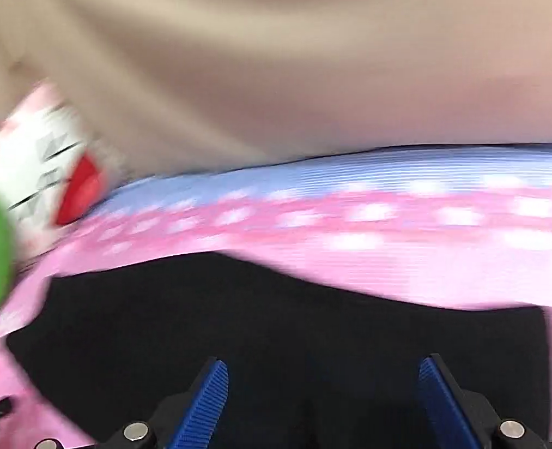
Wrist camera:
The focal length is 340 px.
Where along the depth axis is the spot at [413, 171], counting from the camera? Close to 44.3 cm.
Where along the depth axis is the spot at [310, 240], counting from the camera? Close to 39.2 cm.
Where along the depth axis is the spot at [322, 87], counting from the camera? Close to 39.6 cm.
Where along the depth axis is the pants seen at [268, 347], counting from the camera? Close to 26.3 cm.
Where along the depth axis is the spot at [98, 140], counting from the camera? Close to 70.4 cm.
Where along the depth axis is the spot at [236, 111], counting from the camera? Close to 49.2 cm.
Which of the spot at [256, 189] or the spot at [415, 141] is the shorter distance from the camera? The spot at [415, 141] is closest.
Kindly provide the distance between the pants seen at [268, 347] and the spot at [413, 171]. Just about 32.2 cm.
